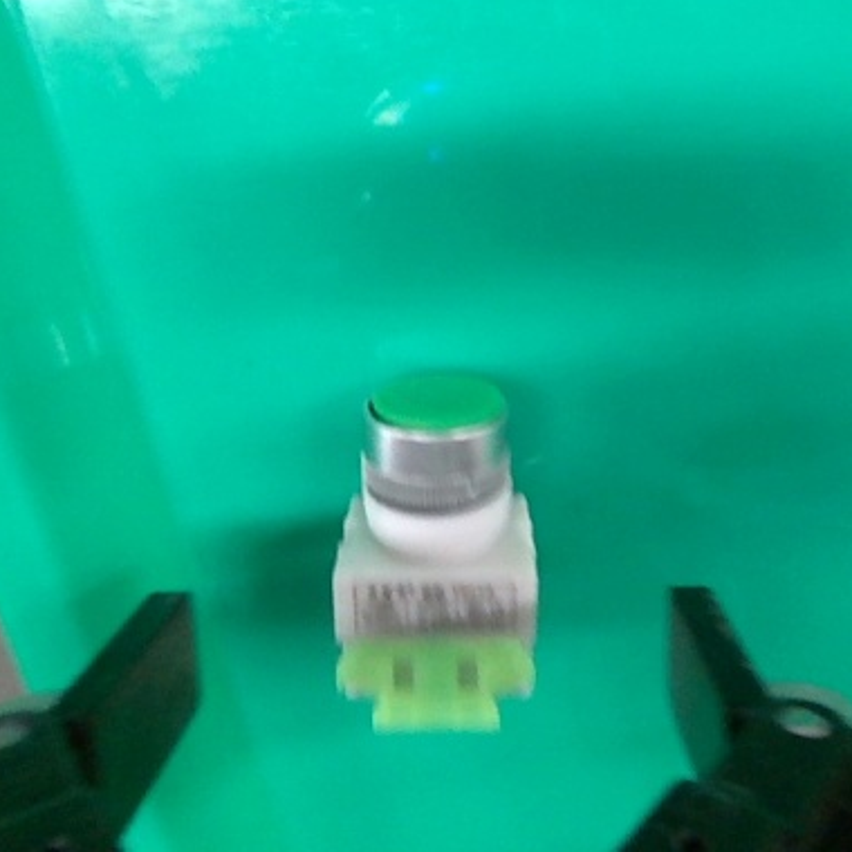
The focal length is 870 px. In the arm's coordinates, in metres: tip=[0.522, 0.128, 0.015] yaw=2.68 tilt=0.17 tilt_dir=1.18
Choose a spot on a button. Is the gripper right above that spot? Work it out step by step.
Button: at (436, 550)
Spot straight below the gripper: (434, 651)
Offset right in the image ≈ 0.001 m
Offset up in the image ≈ 0.022 m
Image right, in the arm's axes = (cos(yaw), sin(yaw)) = (cos(2.68), sin(2.68)) = (-0.895, 0.445)
Image up, in the arm's axes = (-sin(yaw), cos(yaw)) = (-0.445, -0.895)
Move = offset right × image right + offset up × image up = 0.001 × (-0.895, 0.445) + 0.022 × (-0.445, -0.895) = (-0.011, -0.019) m
Goal = tip + move = (0.522, 0.128) + (-0.011, -0.019) = (0.511, 0.109) m
Distance to move = √((-0.011)² + (-0.019)²) = 0.022 m
Lined up (within 0.02 m)? 0.022 ≥ 0.02, so no
